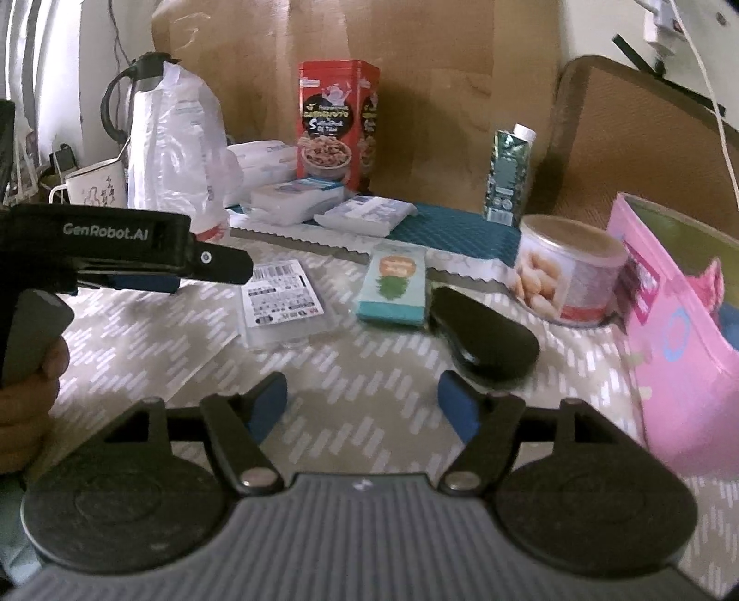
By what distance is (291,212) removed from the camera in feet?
1.06

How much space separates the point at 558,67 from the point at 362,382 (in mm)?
454

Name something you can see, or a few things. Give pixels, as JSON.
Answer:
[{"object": "flat clear-wrapped white packet", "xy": [284, 301]}]

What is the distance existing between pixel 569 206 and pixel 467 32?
27.4 cm

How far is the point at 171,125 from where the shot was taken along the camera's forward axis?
0.668ft

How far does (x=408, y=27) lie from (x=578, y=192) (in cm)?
32.5

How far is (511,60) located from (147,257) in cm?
46.6

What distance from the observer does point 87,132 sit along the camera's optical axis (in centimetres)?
52.2

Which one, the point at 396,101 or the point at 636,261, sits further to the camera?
the point at 396,101

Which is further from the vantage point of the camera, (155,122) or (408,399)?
(155,122)

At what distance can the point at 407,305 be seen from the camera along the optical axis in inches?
7.71

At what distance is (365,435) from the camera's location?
13.5 centimetres

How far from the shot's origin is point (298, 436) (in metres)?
0.13

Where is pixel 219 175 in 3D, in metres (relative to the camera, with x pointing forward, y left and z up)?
(0.263, 0.121, 0.104)

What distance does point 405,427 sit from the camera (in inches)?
5.44

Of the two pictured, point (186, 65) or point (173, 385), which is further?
point (186, 65)

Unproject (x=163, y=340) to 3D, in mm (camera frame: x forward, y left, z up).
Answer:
(180, 118, -26)

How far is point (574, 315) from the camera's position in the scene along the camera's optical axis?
0.19 metres
